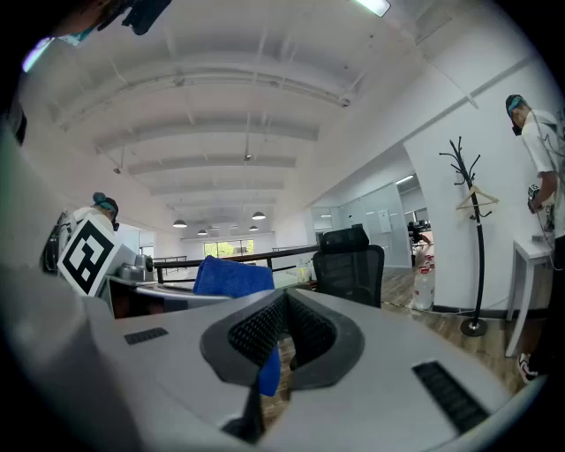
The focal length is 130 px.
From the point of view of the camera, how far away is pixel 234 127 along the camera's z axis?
91.60 inches

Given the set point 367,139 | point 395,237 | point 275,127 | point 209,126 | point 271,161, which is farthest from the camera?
point 271,161

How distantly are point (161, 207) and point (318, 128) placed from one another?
665.5 centimetres

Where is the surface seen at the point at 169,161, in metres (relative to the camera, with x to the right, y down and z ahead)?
(-3.366, -1.813, 2.885)

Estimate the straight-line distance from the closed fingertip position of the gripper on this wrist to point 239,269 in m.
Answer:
0.072

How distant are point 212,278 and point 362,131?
8.507ft

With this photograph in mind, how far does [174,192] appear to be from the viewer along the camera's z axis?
13.196ft

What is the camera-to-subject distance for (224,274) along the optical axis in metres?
0.147

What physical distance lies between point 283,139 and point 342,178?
188.8 cm

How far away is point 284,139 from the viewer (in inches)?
120.84

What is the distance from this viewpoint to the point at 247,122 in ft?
6.114

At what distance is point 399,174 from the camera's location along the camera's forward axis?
274.3cm

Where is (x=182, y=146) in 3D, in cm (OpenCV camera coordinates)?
(-263.7, -200.4, 258.1)

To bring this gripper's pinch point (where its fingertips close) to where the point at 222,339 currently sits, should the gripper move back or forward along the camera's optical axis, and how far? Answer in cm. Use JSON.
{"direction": "back", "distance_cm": 6.3}

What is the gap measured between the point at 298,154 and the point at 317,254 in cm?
367.0

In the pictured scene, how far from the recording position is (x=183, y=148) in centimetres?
267.3

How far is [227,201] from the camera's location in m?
5.584

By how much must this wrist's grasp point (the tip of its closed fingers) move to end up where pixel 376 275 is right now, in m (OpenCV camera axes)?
(0.607, 0.286, 0.656)

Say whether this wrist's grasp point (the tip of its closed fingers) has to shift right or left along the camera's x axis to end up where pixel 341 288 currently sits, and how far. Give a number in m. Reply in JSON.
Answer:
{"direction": "right", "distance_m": 0.403}

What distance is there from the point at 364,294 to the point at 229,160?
4.269m

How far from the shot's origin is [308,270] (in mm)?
1173

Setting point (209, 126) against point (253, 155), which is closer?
point (209, 126)

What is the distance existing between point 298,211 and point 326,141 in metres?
2.426

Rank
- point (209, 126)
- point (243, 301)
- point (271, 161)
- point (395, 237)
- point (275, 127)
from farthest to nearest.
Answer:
point (271, 161) > point (395, 237) > point (275, 127) > point (209, 126) > point (243, 301)

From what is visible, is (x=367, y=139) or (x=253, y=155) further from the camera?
(x=253, y=155)

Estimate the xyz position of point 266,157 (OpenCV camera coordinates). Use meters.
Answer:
(-0.614, -2.045, 3.759)
